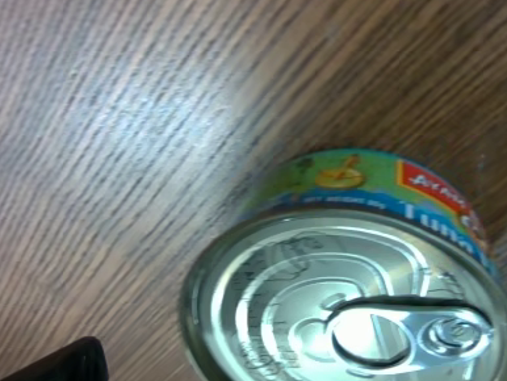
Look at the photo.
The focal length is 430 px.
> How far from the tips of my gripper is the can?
1.2 centimeters.
